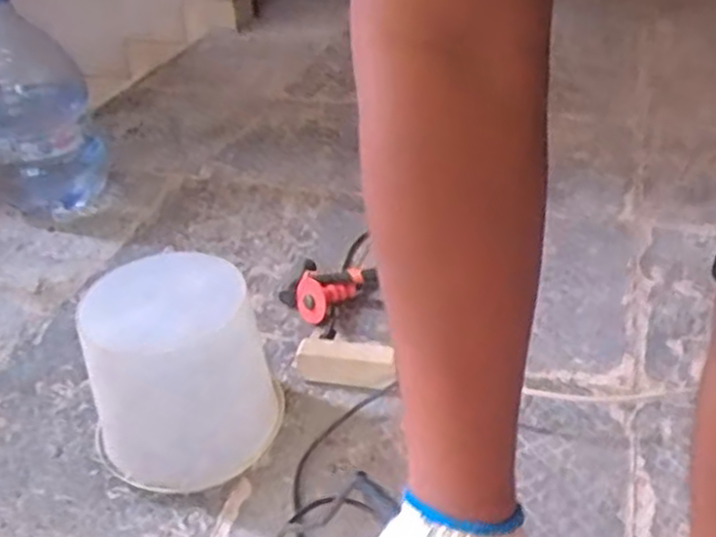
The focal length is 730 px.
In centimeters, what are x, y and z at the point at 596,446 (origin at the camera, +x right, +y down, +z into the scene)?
(33.2, 24.7, 101.9)

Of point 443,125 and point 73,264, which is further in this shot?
point 73,264

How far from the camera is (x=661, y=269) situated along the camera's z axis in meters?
1.353

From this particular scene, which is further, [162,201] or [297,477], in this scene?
[162,201]

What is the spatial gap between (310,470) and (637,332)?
60.5cm

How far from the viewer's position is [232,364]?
39.36 inches

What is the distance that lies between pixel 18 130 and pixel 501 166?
4.594 ft

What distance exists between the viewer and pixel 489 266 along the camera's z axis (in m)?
0.340

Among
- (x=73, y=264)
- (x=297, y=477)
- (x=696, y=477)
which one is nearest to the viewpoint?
(x=696, y=477)

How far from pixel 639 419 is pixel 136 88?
1794 millimetres

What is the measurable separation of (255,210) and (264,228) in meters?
0.081

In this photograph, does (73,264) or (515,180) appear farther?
(73,264)

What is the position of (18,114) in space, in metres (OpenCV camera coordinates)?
(-0.708, -0.322, 1.532)

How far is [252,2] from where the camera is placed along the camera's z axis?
279.4cm

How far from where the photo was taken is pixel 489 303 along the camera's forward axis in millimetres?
346

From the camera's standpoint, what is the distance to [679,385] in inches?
43.53

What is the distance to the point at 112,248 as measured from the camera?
1.522 m

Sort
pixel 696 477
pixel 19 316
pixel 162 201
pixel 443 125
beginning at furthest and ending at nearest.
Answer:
pixel 162 201
pixel 19 316
pixel 696 477
pixel 443 125

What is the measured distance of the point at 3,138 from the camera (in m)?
1.435

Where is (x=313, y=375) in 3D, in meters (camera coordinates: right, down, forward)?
(-0.069, 0.166, 1.146)

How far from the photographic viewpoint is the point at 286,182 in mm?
1711

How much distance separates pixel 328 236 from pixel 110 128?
2.617 ft

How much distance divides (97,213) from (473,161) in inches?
57.70
